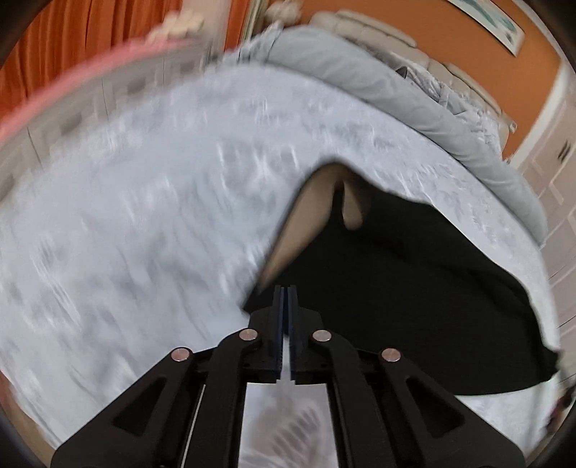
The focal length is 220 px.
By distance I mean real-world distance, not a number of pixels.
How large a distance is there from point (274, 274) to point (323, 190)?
0.14m

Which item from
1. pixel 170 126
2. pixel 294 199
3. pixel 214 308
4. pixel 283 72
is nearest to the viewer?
pixel 214 308

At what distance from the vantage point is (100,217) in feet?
0.63

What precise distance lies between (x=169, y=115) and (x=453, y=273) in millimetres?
551

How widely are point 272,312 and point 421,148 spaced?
27.13 inches

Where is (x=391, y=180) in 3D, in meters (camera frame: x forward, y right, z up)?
(0.372, 0.194, 0.099)

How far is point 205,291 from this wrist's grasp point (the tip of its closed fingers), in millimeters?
92

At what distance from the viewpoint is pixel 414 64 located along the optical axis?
0.83m

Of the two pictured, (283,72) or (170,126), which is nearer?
(170,126)

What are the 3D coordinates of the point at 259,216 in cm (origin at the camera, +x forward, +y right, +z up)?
(24.8, -3.1, 2.0)

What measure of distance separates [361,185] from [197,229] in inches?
8.99

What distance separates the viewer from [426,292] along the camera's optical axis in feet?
0.74

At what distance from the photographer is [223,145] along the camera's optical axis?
30.8 centimetres

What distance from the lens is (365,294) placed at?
208 mm

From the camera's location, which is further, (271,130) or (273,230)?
(271,130)

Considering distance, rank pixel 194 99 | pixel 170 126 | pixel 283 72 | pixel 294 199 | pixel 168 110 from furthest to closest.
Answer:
pixel 283 72
pixel 194 99
pixel 168 110
pixel 170 126
pixel 294 199

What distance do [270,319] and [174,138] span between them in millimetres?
329

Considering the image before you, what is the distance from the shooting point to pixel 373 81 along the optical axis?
0.64m

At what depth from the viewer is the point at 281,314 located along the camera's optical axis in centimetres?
9.4

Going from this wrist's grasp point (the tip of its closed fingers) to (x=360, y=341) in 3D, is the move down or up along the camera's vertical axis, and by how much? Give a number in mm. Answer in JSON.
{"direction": "down", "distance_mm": 64}

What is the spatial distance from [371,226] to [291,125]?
10.37 inches

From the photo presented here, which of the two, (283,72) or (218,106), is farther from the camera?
(283,72)

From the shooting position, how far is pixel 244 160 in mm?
299

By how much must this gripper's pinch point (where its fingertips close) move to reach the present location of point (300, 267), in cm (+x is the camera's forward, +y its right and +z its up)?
(8.0, 1.4, 0.3)

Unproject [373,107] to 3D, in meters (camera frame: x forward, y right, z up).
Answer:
(0.664, 0.314, 0.458)

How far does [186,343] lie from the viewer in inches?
6.09

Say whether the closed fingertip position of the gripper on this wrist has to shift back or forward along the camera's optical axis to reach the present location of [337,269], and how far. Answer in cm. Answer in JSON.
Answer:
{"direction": "forward", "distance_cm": 8.7}
